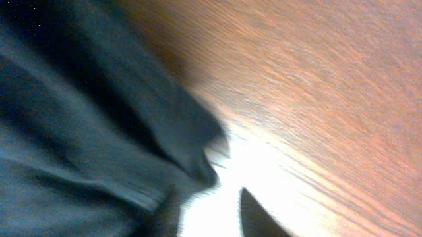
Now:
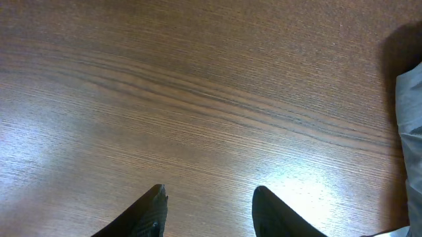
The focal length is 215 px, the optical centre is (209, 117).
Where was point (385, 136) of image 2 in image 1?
out of view
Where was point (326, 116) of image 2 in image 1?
[383, 207]
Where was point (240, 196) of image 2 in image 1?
out of view
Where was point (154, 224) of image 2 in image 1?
on the gripper
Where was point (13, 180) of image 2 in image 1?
out of view
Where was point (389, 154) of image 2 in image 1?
out of view
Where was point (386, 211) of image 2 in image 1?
out of view
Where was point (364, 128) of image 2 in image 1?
[410, 225]
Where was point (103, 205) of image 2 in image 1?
out of view
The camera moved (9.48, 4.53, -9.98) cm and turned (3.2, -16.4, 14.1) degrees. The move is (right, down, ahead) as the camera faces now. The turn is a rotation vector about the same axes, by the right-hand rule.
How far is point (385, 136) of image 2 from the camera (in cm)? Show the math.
Match in image 1: out of view, so can't triangulate
Estimated depth: about 23.8 cm
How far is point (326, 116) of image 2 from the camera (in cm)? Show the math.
Match in image 1: (383, 207)
Lens distortion: small
Without the rotation = (383, 207) rotated by (-3.2, 16.4, -14.1) degrees = (558, 186)
Disparity in x = 558 - 326 = 232 px
Pixels from centre = 558 - 209 = 349 px
Depth = (focal length * move right - pixels from centre * move ahead) / disparity = (215 * 9.48 - 349 * (-9.98)) / 232 = (2038.2 - (-3483.02)) / 232 = 5521.22 / 232 = 23.8 cm
